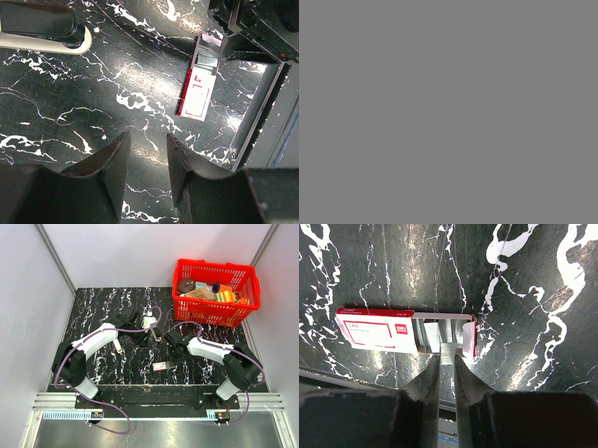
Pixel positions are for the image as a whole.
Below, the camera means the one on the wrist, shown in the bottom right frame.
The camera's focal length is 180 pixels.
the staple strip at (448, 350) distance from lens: 6 inches
